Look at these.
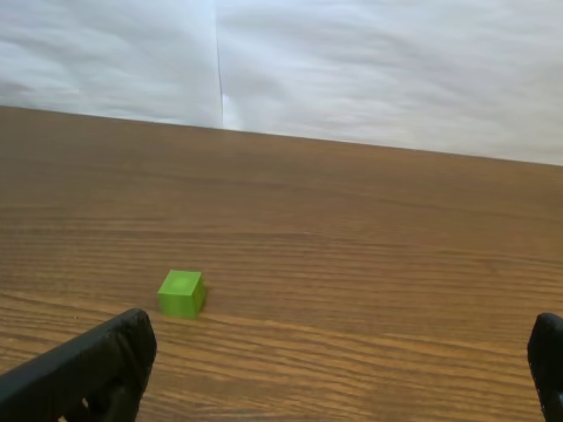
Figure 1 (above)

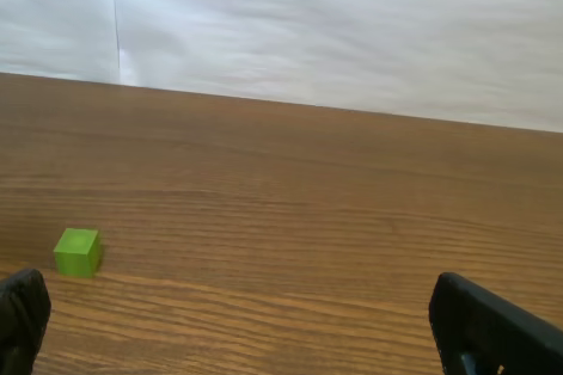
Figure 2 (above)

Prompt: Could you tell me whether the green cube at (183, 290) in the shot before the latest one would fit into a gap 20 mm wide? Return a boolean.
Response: false

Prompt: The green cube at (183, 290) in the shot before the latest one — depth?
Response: 301 mm

